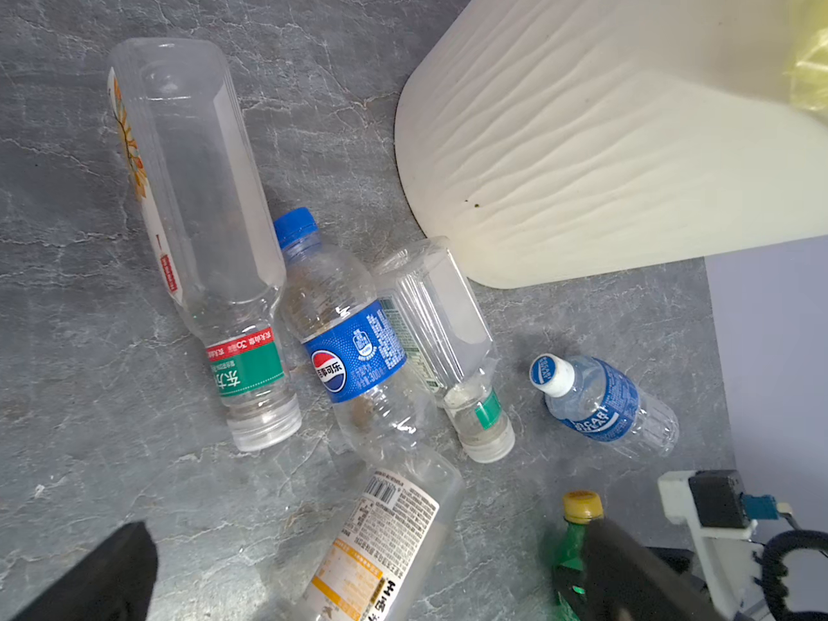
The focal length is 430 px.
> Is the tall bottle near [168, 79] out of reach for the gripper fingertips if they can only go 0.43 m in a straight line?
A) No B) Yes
A) No
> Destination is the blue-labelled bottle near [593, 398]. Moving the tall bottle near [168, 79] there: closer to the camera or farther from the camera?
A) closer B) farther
B) farther
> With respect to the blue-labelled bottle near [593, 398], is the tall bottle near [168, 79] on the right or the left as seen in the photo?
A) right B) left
B) left
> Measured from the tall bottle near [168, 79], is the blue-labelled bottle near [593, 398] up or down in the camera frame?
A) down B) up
A) down
